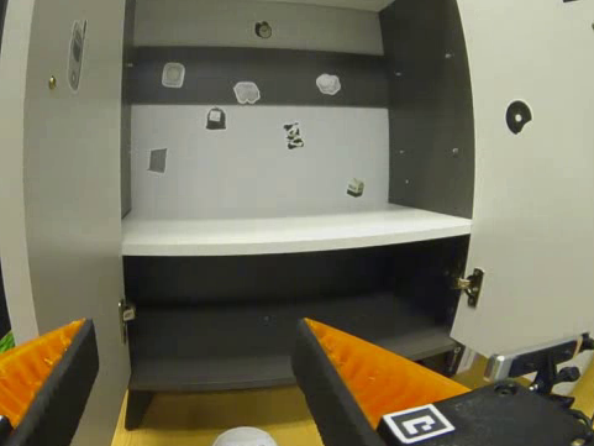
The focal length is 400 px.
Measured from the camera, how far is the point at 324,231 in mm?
476

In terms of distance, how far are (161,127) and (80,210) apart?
1.383 ft

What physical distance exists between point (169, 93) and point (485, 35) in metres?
0.495

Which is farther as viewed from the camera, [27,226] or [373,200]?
[373,200]

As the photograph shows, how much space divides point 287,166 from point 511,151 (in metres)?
0.382

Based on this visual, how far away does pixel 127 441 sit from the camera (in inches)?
15.77

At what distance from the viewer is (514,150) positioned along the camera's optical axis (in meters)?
0.408

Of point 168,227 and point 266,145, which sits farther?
point 266,145

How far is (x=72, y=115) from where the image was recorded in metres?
0.191

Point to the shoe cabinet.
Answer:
(290, 232)

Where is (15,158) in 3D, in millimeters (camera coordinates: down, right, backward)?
(-25, -110, -125)

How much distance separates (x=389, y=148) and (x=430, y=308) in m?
0.335

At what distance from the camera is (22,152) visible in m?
0.126

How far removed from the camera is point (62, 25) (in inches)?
6.05

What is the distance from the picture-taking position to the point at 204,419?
0.478m

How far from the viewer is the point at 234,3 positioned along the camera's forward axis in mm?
571

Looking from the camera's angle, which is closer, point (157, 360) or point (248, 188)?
point (157, 360)

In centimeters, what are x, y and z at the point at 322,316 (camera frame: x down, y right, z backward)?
(16.6, 4.6, -60.1)
